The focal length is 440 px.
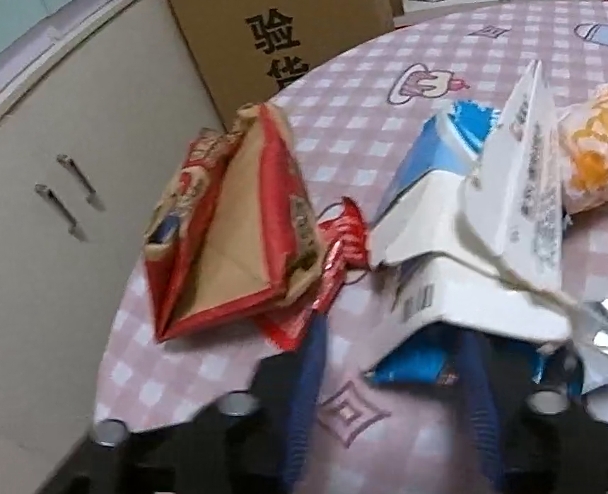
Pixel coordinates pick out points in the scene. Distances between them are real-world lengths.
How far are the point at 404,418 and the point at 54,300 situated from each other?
0.640 metres

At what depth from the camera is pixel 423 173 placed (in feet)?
0.471

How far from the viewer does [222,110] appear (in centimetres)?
106.2

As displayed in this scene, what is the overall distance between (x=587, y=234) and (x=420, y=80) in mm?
166

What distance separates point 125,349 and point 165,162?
0.766 metres

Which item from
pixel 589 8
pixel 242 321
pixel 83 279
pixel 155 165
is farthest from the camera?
pixel 155 165

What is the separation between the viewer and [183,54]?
95.6 cm

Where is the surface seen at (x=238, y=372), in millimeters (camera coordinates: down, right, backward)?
(52, -28, -175)

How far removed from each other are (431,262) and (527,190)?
40 millimetres

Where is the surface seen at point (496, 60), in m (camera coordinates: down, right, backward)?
(-0.131, 0.132, -0.264)

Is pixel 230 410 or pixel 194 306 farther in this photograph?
pixel 194 306

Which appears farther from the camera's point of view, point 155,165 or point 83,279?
point 155,165

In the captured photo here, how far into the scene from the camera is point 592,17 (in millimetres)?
269

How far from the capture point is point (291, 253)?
0.521 feet

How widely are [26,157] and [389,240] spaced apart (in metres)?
0.636

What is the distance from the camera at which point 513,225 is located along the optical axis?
113 mm

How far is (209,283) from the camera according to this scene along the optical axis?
16.7 cm

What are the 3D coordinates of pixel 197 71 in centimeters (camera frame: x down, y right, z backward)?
(-42.9, -28.1, -101.3)

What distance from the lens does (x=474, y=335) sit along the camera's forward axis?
99 mm

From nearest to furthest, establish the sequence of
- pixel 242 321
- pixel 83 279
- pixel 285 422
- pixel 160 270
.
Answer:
pixel 285 422, pixel 160 270, pixel 242 321, pixel 83 279

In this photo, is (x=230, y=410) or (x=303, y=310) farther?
(x=303, y=310)

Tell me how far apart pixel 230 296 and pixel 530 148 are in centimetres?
11.8

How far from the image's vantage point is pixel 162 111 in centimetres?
88.9
